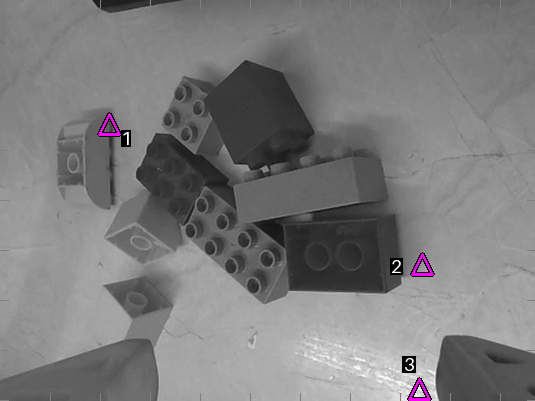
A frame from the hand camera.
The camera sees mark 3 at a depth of 8.1 inches.
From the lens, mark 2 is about 8.0 inches away.
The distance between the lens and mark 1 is 12.7 inches.
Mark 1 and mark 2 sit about 9.0 inches from each other.
